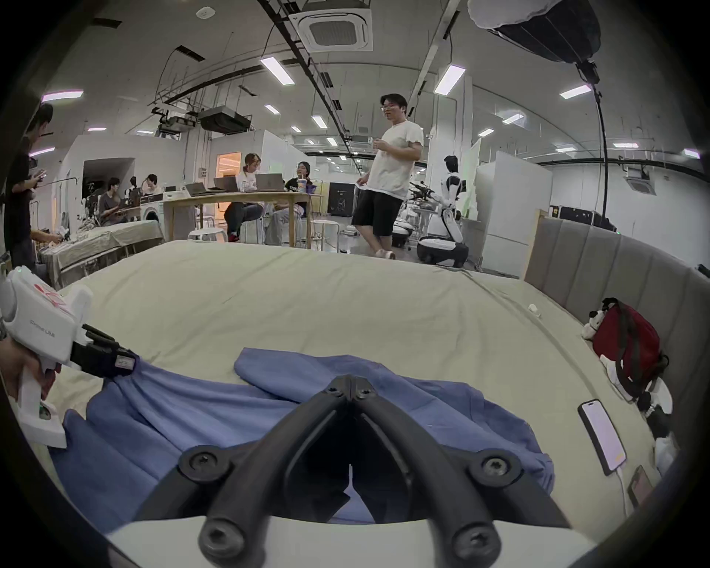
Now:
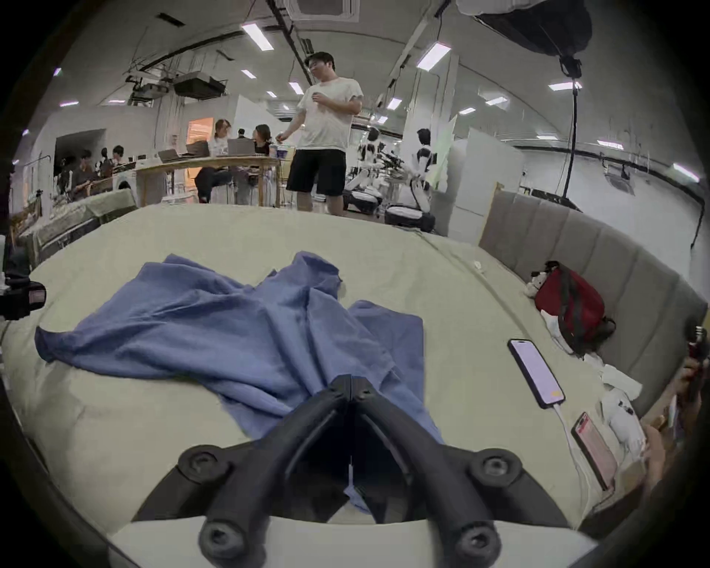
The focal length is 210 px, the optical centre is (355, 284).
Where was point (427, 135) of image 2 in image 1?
[454, 162]
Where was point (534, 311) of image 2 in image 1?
[593, 358]
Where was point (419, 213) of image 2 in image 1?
[453, 244]
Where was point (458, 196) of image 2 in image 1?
[490, 223]
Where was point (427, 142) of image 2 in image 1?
[455, 169]
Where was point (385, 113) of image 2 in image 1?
hidden
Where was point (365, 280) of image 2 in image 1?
[427, 350]
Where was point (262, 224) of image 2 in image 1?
[297, 271]
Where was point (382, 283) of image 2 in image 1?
[448, 352]
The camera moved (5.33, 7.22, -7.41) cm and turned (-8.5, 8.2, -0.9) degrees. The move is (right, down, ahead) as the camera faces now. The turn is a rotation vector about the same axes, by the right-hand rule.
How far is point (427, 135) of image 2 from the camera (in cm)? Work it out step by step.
Match in image 1: (454, 162)
Lens distortion: too large to triangulate
Estimated depth: about 229.1 cm
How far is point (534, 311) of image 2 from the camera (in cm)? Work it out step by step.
Match in image 1: (593, 358)
Lens distortion: too large to triangulate
Estimated depth: about 46.9 cm
